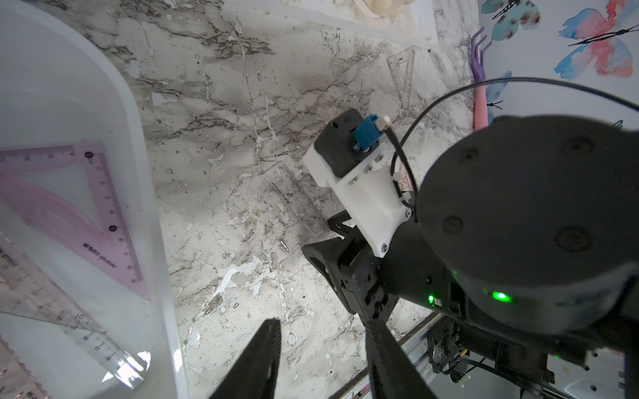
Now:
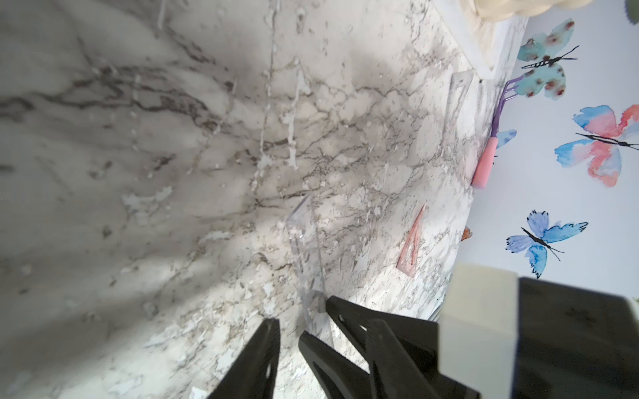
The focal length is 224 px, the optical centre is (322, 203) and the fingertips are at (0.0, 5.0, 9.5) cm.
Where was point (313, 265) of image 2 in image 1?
[307, 196]
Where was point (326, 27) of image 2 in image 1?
[273, 72]
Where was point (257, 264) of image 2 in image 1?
[270, 191]
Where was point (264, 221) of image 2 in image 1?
[268, 168]
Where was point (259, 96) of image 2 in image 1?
[249, 111]
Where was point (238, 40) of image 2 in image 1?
[234, 93]
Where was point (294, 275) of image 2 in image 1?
[296, 201]
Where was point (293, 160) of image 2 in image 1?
[274, 136]
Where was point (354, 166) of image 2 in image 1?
[317, 134]
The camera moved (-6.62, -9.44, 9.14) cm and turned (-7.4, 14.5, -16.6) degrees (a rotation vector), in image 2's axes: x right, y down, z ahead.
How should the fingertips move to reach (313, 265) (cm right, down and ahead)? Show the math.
In image 1: (307, 196)
Lens distortion: small
With the camera's turn undone = (307, 196) rotated by (7.4, -14.5, 16.6) degrees = (255, 153)
Shift in y = 153 - 265 = -112 px
Pixels from centre = 153 - 203 = -50 px
Depth = (focal length * move down - pixels from centre * move ahead) / shift = (224 * (-9.44) - (-50) * 9.14) / (-112) = (-2114.56 - (-457)) / (-112) = -1657.56 / (-112) = 14.8 cm
Right of the camera ~ -0.6 cm
Down from the camera ~ 3.8 cm
Offset = (right, down, depth) - fingertips = (-0.6, 3.8, 14.8) - (0.0, 5.0, 9.5) = (-0.6, -1.2, 5.3) cm
Between the fingers? no
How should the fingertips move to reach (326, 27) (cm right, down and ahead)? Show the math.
In image 1: (273, 72)
Lens distortion: small
With the camera's turn undone = (273, 72) rotated by (7.4, -14.5, 16.6) degrees = (254, -1)
Shift in x = 254 - 326 = -72 px
Pixels from centre = 254 - 322 = -68 px
Depth = (focal length * move right - pixels from centre * move ahead) / shift = (224 * (-6.62) - (-68) * 9.14) / (-72) = (-1482.88 - (-621.52)) / (-72) = -861.36 / (-72) = 12.0 cm
Right of the camera ~ 0.2 cm
Down from the camera ~ -8.9 cm
Offset = (right, down, depth) - fingertips = (0.2, -8.9, 12.0) - (0.0, 5.0, 9.5) = (0.2, -13.9, 2.5) cm
Between the fingers? no
